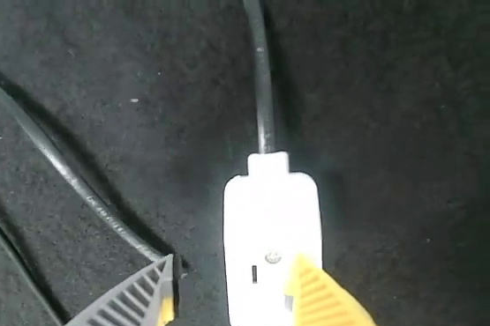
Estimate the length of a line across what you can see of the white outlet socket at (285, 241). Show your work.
True span: about 3.0 cm
Endpoints: (223, 243), (321, 240)
Apparent span = sqrt((321 - 223)^2 + (243 - 240)^2) = 98 px
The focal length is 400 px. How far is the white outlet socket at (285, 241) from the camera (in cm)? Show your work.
Distance = focal length * true span / apparent span = 400 * 3.0 / 98 = 12.2 cm
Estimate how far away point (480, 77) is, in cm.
11.5
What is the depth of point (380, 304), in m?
0.138
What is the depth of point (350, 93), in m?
0.124
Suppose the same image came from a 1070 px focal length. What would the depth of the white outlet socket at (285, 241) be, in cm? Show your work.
Distance = focal length * true span / apparent span = 1070 * 3.0 / 98 = 32.8 cm
